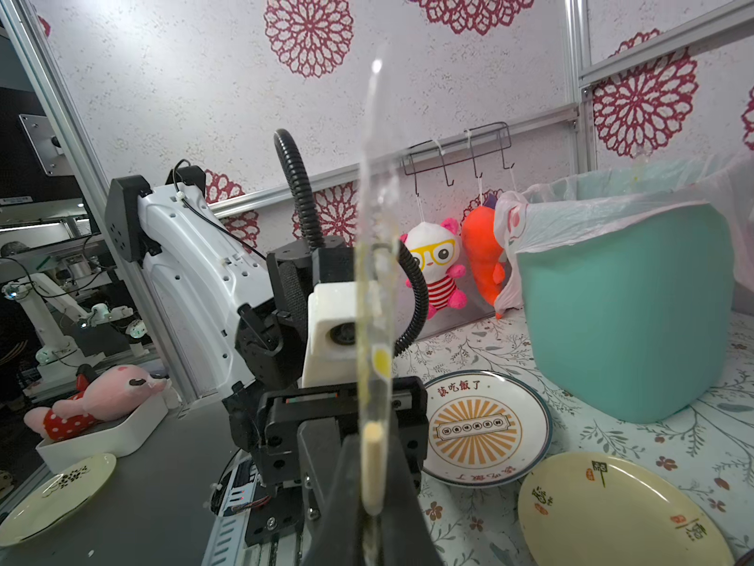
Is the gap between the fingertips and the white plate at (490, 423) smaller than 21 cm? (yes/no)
No.

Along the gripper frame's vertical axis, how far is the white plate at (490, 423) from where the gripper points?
Down by 27.6 cm.

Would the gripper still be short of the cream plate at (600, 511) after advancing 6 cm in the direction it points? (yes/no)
Yes.

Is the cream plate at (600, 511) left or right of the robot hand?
Right.

